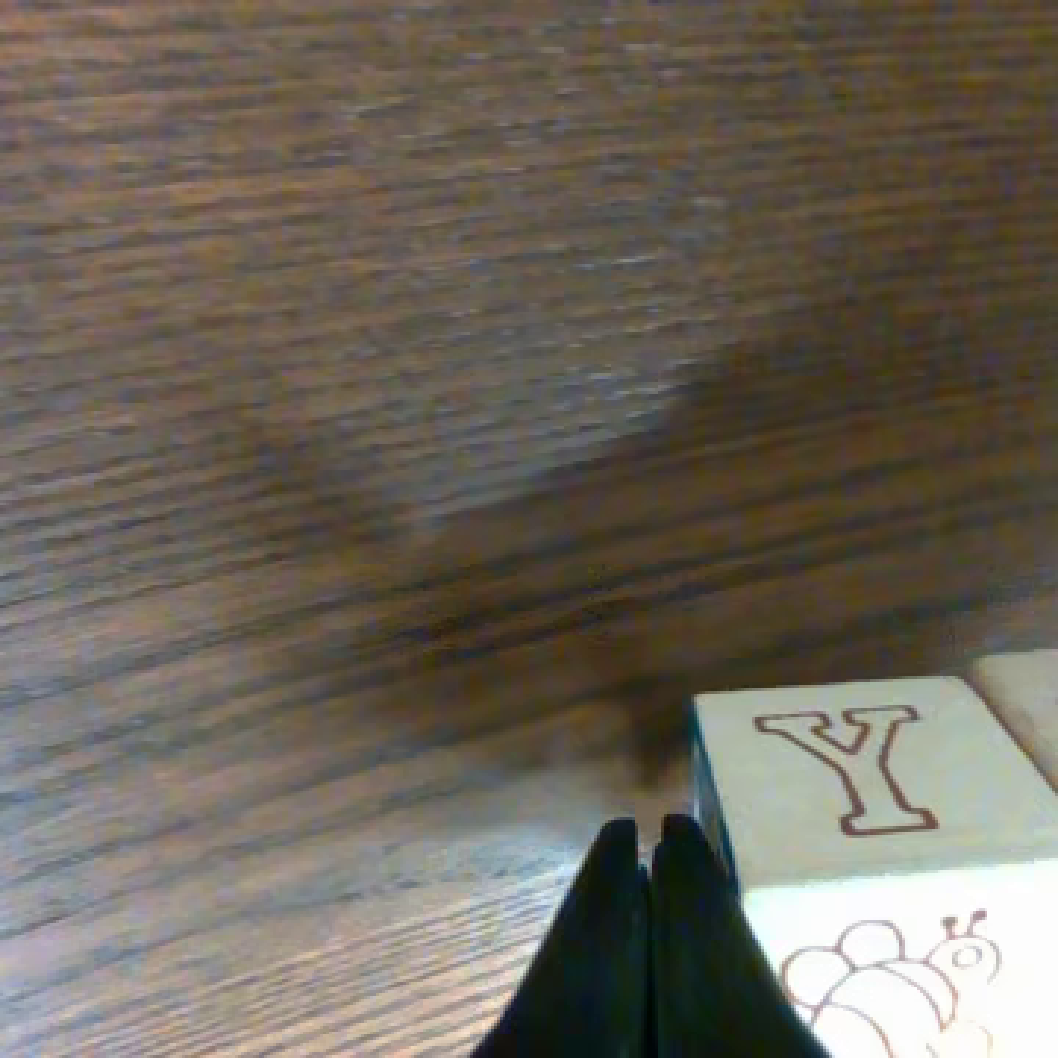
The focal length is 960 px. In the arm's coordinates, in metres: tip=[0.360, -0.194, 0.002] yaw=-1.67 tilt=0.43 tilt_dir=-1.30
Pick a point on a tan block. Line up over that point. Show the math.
Tan block: pixel (889, 824)
Going straight down, the gripper lands at: (611, 804)
Error right in the image ≈ 0.015 m
Error up in the image ≈ 0.012 m, ignoring height (the point only appears below the landing spot because of the viewpoint)
Image right, in the arm's axes = (cos(yaw), sin(yaw)) = (cos(-1.67), sin(-1.67)) = (-0.099, -0.995)
Image up, in the arm's axes = (-sin(yaw), cos(yaw)) = (0.995, -0.099)
Move = error right * image right + error up * image up = 0.015 * (-0.099, -0.995) + 0.012 * (0.995, -0.099) = (0.010, -0.016) m
Target = tip + move = (0.360, -0.194) + (0.010, -0.016) = (0.370, -0.210) m
Distance to move = sqrt(0.010^2 + (-0.016)^2) = 0.019 m
Already lined up (within 0.02 m)? 0.019 < 0.02, so yes
